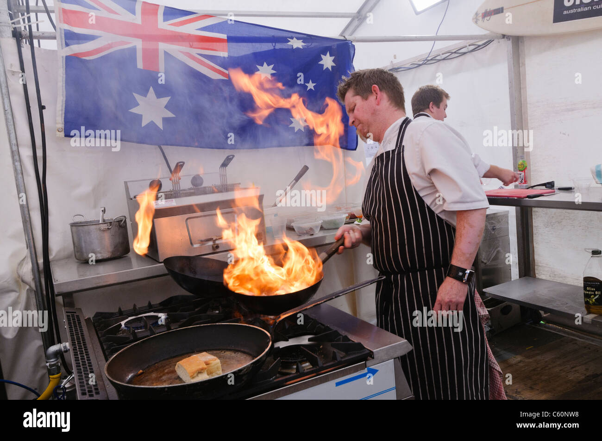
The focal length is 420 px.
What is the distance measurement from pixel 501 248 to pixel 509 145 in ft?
3.27

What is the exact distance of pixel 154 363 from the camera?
1.31m

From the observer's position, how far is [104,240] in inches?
84.8

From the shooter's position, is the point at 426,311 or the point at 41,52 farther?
the point at 41,52

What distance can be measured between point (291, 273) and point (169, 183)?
4.23 feet

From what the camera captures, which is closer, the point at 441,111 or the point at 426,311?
the point at 426,311

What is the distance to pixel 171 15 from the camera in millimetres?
2557

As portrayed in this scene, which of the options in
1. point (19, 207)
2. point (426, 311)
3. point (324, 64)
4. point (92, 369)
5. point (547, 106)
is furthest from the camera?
point (547, 106)

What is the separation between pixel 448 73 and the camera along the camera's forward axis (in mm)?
4602

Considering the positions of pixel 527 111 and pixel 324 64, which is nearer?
pixel 324 64

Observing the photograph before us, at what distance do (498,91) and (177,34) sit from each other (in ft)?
10.3

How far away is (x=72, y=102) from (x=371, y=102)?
161cm

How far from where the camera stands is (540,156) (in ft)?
12.7

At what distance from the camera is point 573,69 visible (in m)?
3.47

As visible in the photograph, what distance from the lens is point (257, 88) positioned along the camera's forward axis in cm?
291

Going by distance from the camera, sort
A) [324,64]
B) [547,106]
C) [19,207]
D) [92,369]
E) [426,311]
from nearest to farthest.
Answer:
[92,369] < [426,311] < [19,207] < [324,64] < [547,106]

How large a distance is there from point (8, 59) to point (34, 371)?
1.68m

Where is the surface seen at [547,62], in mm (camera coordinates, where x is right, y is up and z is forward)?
(2173, 1396, 3672)

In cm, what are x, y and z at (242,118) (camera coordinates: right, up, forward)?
(-40, 70, 284)

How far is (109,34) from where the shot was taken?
235cm

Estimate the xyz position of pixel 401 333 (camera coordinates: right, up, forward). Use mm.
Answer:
(455, -513, 1883)

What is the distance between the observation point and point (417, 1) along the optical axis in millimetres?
4648

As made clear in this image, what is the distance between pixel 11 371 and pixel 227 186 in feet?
4.95
